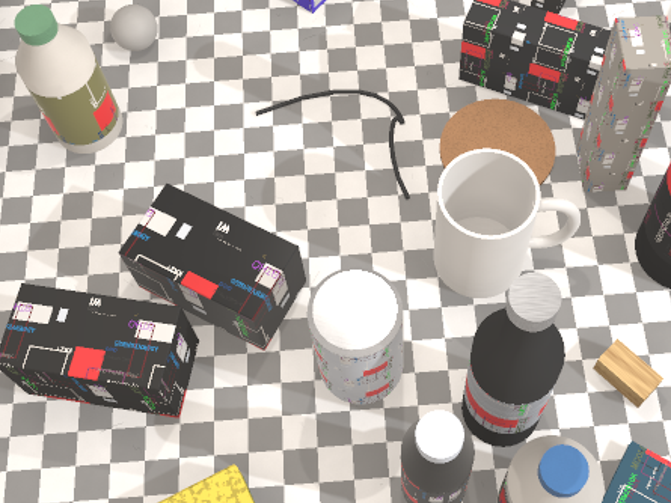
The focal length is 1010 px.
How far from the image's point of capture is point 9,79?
3.080 ft

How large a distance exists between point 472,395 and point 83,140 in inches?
16.12

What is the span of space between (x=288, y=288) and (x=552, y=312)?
280mm

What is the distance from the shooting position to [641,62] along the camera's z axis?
2.255 feet

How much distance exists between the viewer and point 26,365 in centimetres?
73.9

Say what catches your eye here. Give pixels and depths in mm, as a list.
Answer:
- can (358,335): 685 mm
- box (214,265): 770 mm

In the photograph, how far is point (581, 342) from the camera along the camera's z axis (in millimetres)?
800

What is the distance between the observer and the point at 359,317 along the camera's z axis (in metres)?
0.69

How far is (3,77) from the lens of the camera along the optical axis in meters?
0.94

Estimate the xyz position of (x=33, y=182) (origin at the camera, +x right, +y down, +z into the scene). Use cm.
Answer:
(-26.4, -6.1, 89.1)

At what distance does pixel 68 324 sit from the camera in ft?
2.46

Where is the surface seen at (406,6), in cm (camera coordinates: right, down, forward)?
(6.7, -23.3, 94.7)

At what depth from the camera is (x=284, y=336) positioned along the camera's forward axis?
2.684 ft
